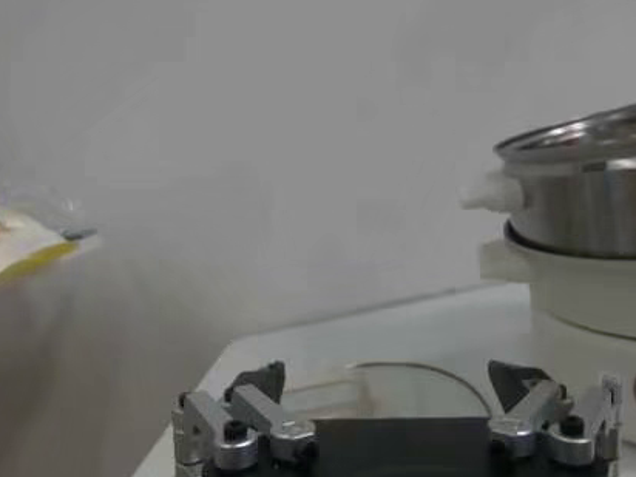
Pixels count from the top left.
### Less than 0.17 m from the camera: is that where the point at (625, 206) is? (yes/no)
no

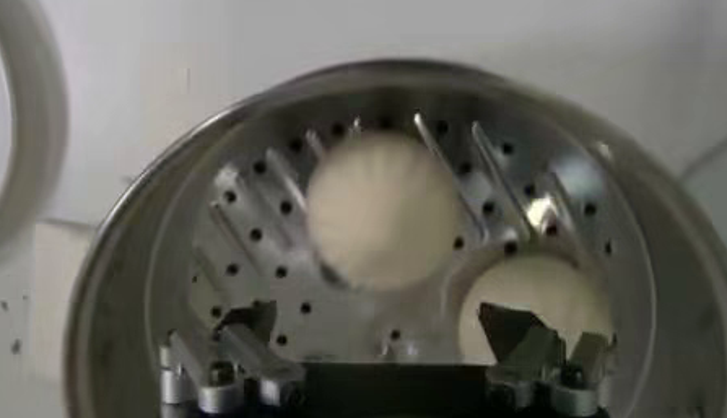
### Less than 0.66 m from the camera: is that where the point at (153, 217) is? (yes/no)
yes

